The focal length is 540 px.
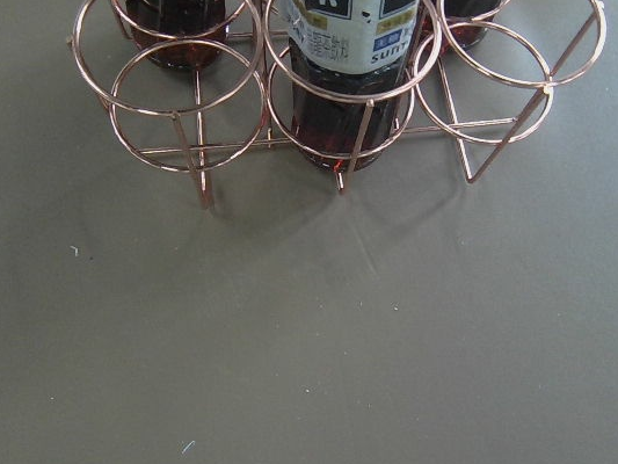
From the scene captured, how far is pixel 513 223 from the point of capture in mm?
361

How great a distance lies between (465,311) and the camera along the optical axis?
339 mm

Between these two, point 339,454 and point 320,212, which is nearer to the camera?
point 339,454

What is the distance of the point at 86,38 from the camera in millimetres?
384

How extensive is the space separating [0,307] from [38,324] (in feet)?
0.081

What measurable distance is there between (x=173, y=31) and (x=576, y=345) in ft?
1.051

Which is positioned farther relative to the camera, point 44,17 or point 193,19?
point 44,17

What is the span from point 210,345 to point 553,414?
0.695 ft

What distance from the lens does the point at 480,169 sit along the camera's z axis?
34.6 cm

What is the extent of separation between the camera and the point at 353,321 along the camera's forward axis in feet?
1.090

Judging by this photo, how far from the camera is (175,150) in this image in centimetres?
35.7

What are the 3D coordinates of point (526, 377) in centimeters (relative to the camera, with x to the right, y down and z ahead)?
(13.5, 9.0, 32.8)

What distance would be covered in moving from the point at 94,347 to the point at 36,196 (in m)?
0.104

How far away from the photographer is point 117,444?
0.301m

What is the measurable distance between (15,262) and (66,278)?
0.106 ft

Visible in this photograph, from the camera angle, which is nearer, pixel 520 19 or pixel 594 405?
pixel 594 405

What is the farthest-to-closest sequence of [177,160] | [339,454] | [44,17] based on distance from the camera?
[44,17] > [177,160] > [339,454]

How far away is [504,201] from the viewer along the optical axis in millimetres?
365

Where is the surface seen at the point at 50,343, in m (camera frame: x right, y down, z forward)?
(-0.150, 0.065, 0.316)

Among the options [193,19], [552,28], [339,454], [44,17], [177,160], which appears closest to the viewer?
[339,454]

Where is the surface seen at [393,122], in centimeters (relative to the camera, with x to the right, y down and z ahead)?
(5.1, -6.6, 32.3)

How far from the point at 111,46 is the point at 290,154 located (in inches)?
5.83

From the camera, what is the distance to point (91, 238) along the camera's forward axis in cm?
33.8
